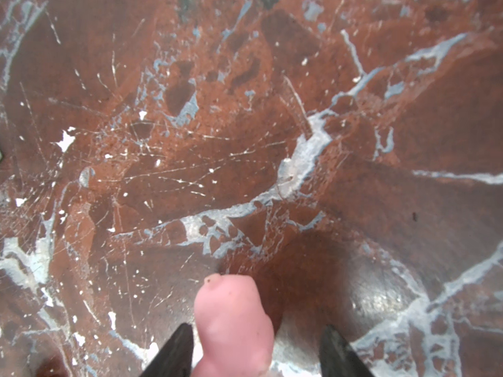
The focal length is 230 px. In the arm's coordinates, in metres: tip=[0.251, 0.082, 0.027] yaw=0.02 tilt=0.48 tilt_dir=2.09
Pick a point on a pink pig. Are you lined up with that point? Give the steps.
Pink pig: at (232, 333)
Spot straight below the gripper: (251, 332)
Gap right in the picture ≈ -0.008 m
Gap up in the picture ≈ 0.000 m
Picture right, in the arm's axes = (cos(yaw), sin(yaw)) = (cos(0.02), sin(0.02)) = (1.000, 0.020)
Picture up, in the arm's axes = (-sin(yaw), cos(yaw)) = (-0.020, 1.000)
Move = gap right × picture right + gap up × picture up = -0.008 × (1.000, 0.020) + 0.000 × (-0.020, 1.000) = (-0.008, 0.000) m
New position = tip + move = (0.251, 0.082) + (-0.008, 0.000) = (0.243, 0.082) m
Distance to move = √((-0.008)² + 0.000²) = 0.008 m
Lined up (within 0.02 m)? 0.008 < 0.02, so yes
